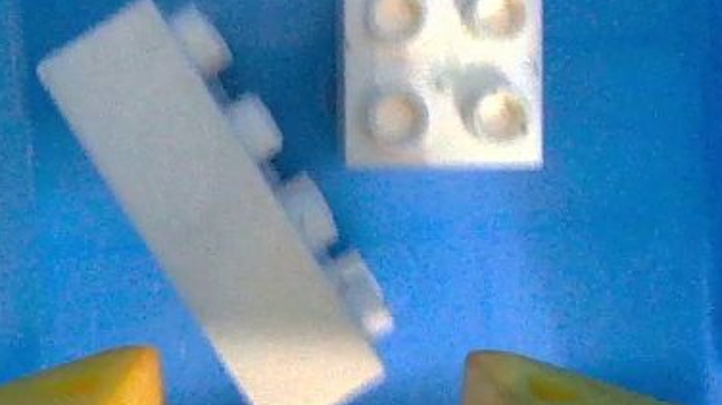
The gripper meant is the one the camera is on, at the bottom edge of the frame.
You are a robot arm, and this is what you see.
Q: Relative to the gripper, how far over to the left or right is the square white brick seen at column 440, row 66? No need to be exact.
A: Right: 2 centimetres
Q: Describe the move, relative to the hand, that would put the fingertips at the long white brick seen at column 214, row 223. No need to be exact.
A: Left: 1 centimetre, up: 1 centimetre and forward: 2 centimetres
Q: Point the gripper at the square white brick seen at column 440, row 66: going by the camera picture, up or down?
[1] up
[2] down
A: [1]
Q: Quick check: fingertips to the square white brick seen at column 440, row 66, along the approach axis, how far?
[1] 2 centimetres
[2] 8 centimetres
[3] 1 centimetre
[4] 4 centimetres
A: [4]
